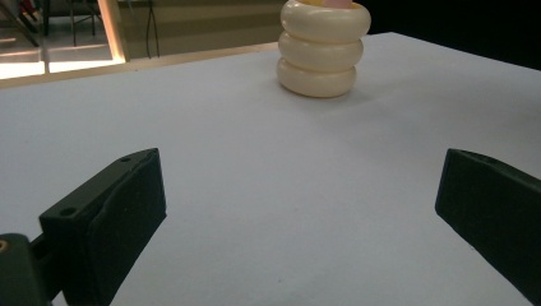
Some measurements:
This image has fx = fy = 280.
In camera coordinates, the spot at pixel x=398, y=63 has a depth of 47.7 cm.
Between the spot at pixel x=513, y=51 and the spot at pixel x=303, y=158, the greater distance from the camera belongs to the spot at pixel x=513, y=51.
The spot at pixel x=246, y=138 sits 25.8 cm from the camera.
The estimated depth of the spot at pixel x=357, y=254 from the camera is 16.6 cm.
